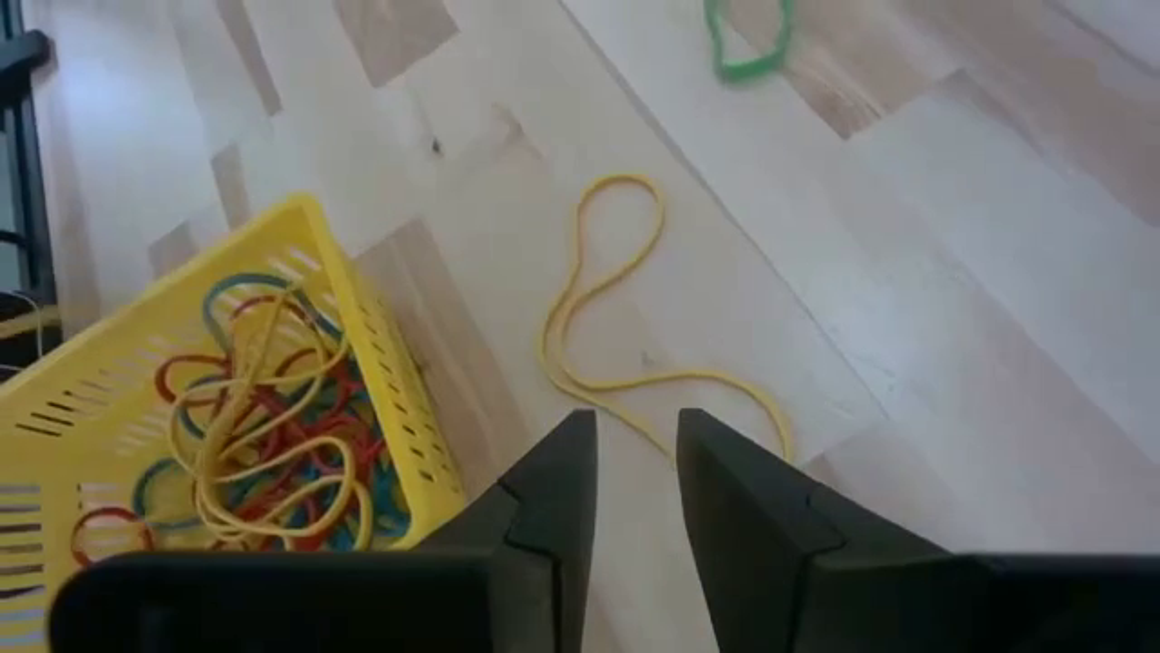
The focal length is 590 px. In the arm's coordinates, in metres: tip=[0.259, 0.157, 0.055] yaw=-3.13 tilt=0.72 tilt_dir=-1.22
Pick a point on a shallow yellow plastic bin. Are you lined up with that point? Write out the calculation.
Shallow yellow plastic bin: pixel (82, 407)
Going straight down, the gripper lands at: (685, 464)
Offset right in the picture ≈ -0.199 m
Offset up in the picture ≈ 0.020 m
Picture right, in the arm's axes = (cos(yaw), sin(yaw)) = (cos(-3.13), sin(-3.13)) = (-1.000, -0.012)
Picture up, in the arm's axes = (-sin(yaw), cos(yaw)) = (0.012, -1.000)
Move = offset right * picture right + offset up * picture up = -0.199 * (-1.000, -0.012) + 0.020 * (0.012, -1.000) = (0.199, -0.018) m
New position = tip + move = (0.259, 0.157) + (0.199, -0.018) = (0.458, 0.139) m
Length of the move = sqrt(0.199^2 + (-0.018)^2) = 0.200 m
Lined up (within 0.02 m)? 0.200 >= 0.02, so no
